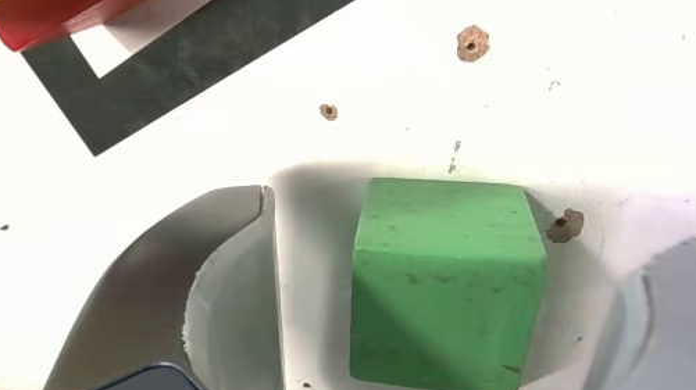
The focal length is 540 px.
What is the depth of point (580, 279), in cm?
15.0
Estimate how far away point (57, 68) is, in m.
0.16
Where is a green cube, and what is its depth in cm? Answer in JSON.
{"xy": [449, 257], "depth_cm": 11.5}
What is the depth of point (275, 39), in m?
0.14
